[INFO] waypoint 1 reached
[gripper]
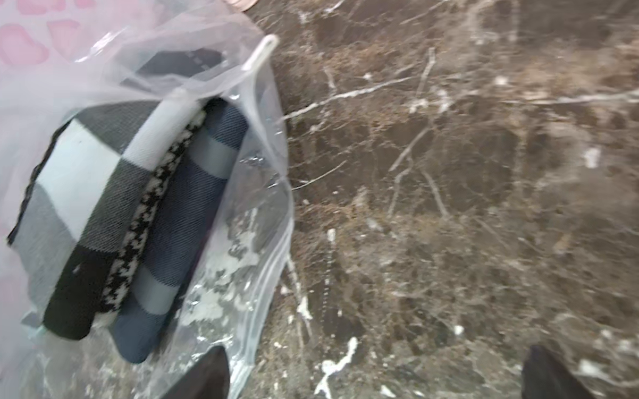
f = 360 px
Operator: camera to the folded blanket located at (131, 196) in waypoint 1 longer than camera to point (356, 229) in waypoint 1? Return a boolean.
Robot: True
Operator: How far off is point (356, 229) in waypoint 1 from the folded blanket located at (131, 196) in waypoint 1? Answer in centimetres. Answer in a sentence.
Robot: My estimate is 21.1 cm.
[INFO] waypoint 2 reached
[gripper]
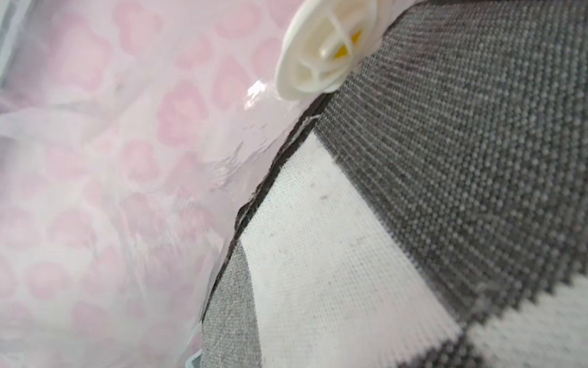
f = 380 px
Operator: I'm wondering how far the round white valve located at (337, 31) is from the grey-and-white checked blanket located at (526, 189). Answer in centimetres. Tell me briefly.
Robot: About 6.8 cm.
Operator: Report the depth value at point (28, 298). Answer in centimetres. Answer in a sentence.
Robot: It's about 50.2 cm away.
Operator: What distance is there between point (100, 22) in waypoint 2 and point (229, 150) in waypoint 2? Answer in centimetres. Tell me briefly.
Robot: ~22.9 cm
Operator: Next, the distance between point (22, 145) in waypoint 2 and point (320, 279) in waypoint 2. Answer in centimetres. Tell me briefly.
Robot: Around 50.4 cm.
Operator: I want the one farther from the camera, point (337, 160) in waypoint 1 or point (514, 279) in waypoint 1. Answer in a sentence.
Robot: The farther one is point (337, 160) in waypoint 1.
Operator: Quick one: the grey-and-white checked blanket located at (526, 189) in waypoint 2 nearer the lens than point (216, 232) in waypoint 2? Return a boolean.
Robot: True
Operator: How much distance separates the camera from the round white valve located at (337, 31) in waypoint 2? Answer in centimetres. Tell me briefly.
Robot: Estimated at 12.7 cm.
